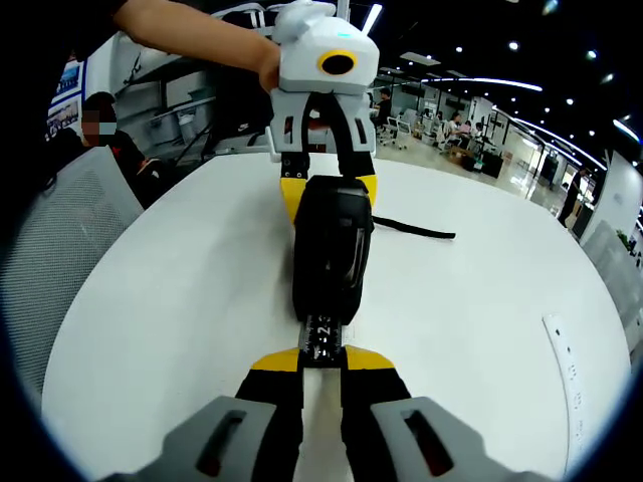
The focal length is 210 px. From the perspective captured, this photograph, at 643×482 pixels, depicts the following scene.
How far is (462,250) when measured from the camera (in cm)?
22.6

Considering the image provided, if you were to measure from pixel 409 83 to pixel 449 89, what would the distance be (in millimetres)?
1131

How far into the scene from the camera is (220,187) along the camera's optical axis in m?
0.32

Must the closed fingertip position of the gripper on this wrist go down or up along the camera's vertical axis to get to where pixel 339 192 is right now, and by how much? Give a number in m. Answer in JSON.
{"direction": "up", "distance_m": 0.095}

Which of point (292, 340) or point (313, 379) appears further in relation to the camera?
point (292, 340)

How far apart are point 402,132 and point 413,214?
15.073 feet

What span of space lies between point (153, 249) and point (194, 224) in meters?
0.07

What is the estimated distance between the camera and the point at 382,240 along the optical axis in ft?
0.75

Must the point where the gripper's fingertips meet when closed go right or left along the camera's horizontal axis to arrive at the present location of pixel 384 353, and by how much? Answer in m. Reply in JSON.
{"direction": "right", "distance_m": 0.037}

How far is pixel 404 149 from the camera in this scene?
12.391ft

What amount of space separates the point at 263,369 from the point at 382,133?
4764 mm

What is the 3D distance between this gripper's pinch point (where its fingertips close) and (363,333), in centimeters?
3.0

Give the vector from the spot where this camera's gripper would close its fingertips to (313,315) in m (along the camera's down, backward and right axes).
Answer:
(-0.017, -0.010, -0.012)

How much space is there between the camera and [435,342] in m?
0.14

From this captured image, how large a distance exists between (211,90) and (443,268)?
1481 millimetres

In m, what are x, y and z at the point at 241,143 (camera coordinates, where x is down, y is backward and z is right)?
(-0.493, -0.846, -0.390)

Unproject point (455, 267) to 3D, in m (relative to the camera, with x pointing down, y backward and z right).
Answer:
(0.021, -0.202, 0.144)

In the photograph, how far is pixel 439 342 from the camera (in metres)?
0.14

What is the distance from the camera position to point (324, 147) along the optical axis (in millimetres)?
912

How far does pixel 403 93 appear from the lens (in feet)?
13.78

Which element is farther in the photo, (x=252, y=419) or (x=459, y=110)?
(x=459, y=110)

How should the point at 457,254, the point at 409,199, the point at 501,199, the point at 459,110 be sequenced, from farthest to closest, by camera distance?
the point at 459,110 → the point at 501,199 → the point at 409,199 → the point at 457,254

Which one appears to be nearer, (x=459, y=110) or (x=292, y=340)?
(x=292, y=340)

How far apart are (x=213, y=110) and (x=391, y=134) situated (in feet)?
12.95

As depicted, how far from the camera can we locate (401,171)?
1.389 feet

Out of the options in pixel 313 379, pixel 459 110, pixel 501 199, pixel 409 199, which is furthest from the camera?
pixel 459 110

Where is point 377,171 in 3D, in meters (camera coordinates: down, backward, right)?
(-0.159, -0.405, 0.106)
